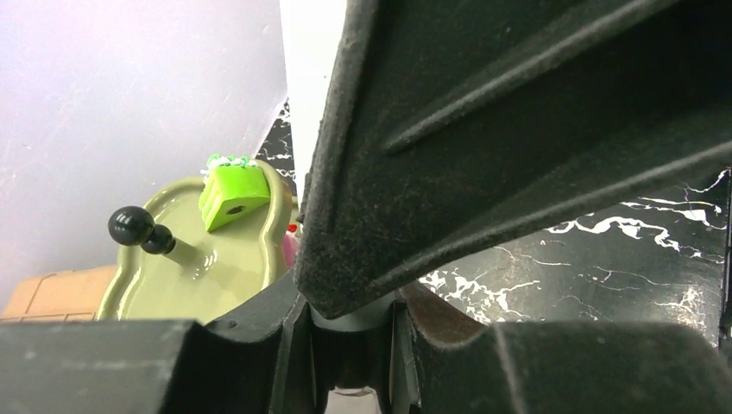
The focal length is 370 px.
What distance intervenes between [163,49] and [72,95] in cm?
15.5

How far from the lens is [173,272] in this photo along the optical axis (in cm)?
32.2

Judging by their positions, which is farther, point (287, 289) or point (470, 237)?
point (287, 289)

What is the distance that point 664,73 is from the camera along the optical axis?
0.051 metres

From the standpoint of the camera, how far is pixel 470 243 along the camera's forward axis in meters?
0.062

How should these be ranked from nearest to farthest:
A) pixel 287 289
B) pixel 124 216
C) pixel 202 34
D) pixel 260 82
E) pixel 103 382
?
pixel 103 382, pixel 287 289, pixel 124 216, pixel 202 34, pixel 260 82

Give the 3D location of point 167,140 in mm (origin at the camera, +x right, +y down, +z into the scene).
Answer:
(-324, -119, 625)

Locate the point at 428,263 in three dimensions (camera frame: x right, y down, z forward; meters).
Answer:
(0.012, 0.009, 0.065)

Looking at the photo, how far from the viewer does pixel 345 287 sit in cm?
6.9

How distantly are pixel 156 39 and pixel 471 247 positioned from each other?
0.683 m

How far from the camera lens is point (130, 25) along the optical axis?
556 millimetres

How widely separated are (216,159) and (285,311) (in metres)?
0.235

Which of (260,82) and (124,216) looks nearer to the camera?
(124,216)

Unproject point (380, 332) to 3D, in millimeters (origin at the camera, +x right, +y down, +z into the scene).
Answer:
(5, 32, 97)

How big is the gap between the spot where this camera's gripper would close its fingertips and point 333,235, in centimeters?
8.7

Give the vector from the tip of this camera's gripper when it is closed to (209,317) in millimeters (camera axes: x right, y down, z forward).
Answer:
(-111, 64, 132)

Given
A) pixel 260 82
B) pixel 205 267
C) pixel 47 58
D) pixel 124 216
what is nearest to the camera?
pixel 124 216

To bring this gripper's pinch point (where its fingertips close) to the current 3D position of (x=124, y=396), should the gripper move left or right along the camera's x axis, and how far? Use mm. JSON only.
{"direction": "left", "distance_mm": 17}

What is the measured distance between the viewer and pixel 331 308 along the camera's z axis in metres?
0.072

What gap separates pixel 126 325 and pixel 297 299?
0.058m

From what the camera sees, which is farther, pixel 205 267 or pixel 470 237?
pixel 205 267

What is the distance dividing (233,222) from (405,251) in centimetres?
28.1

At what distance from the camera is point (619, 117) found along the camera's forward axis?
0.178 feet

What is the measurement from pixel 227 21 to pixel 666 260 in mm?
746

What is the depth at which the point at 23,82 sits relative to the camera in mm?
474

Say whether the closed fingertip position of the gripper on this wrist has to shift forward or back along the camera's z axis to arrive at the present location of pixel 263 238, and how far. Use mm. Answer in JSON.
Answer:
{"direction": "forward", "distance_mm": 138}

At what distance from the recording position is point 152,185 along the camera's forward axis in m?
0.618
